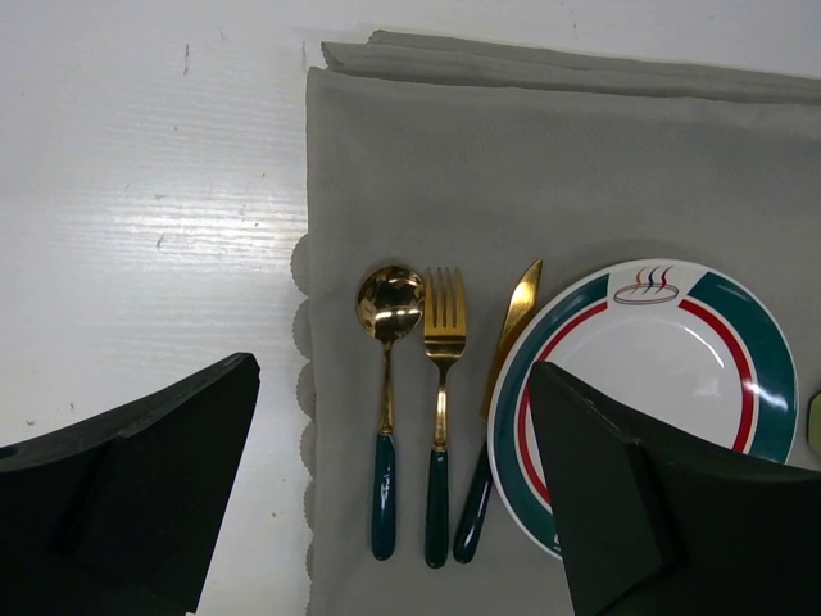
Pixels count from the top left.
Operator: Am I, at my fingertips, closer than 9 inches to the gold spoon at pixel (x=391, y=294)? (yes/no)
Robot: Yes.
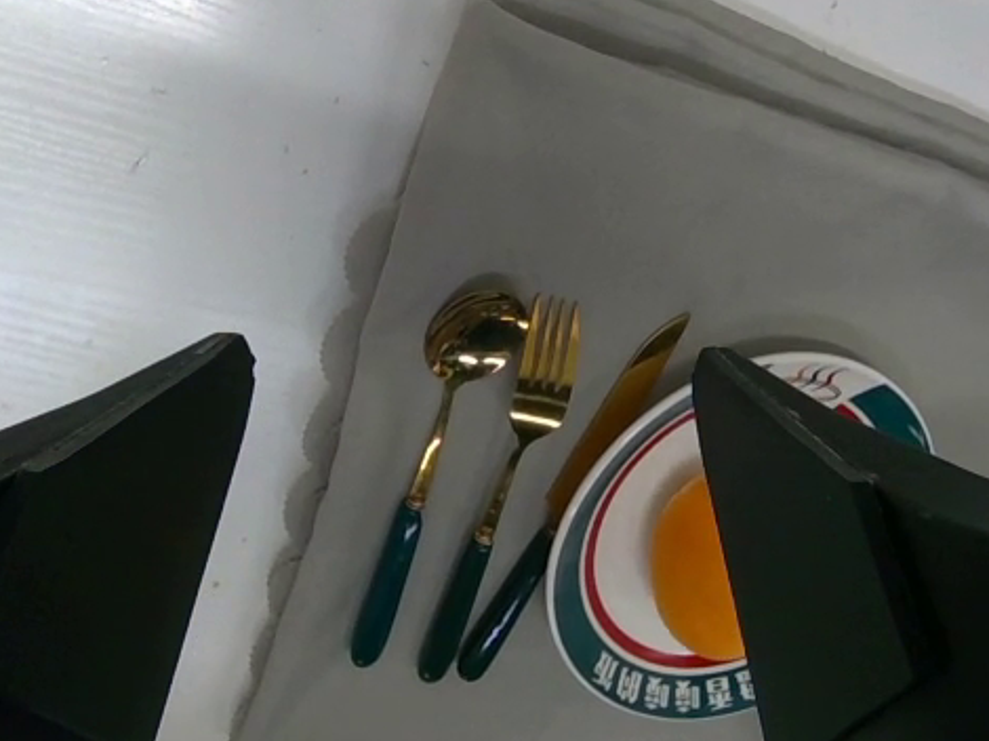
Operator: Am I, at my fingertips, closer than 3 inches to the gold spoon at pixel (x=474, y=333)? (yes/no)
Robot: No.
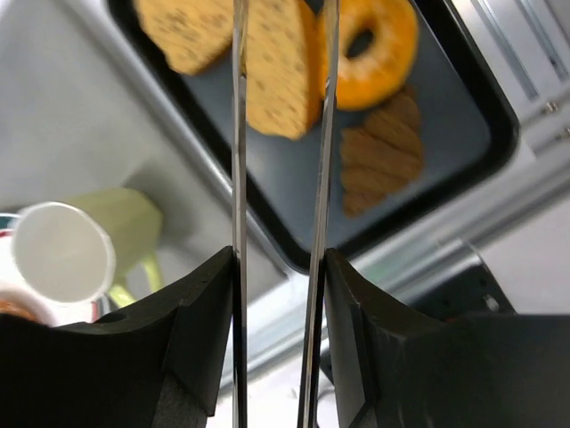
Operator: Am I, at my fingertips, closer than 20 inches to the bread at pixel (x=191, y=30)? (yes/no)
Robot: Yes.
